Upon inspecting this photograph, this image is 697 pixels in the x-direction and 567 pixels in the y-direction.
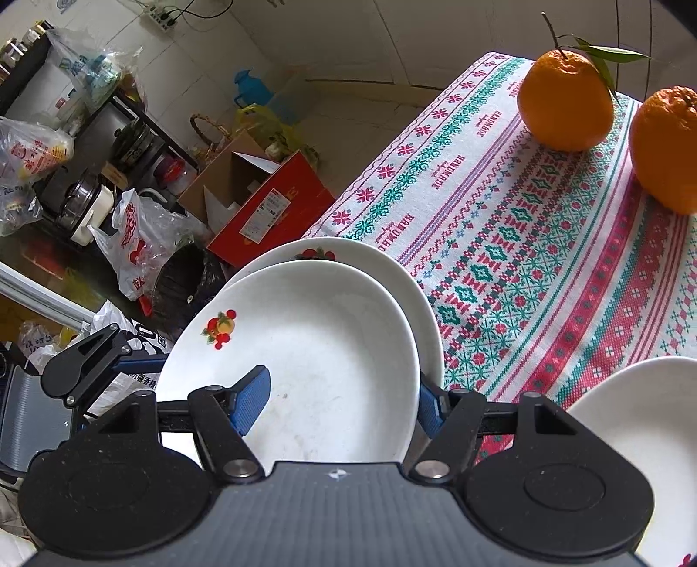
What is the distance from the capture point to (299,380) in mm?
165

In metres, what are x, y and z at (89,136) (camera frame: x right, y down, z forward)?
(-1.112, -0.732, 0.996)

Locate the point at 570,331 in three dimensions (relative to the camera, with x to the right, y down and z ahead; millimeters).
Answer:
(134, 18, 151)

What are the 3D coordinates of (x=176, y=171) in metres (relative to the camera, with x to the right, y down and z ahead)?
(-0.673, -0.535, 1.159)

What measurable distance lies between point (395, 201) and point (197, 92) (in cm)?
153.9

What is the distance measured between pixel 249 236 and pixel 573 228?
0.677 m

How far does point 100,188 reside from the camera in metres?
0.927

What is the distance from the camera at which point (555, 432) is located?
6.8 cm

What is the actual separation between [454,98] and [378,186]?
130 millimetres

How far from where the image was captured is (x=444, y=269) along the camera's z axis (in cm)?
20.1

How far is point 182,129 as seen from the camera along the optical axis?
129.2 centimetres

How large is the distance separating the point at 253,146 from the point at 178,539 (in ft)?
3.395

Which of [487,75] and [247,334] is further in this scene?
[487,75]

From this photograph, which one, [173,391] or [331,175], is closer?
[173,391]

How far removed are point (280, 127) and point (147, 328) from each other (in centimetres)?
81.2

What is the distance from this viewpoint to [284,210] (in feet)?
2.475

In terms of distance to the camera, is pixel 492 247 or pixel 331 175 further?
pixel 331 175

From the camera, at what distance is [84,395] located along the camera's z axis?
0.578 feet

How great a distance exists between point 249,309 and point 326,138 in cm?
126.6

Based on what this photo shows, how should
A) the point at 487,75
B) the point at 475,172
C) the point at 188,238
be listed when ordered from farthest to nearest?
the point at 188,238 → the point at 487,75 → the point at 475,172

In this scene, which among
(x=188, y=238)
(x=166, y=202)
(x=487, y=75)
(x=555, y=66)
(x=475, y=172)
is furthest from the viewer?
(x=166, y=202)

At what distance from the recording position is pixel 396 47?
2.848 feet

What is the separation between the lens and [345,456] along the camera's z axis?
13.6 cm
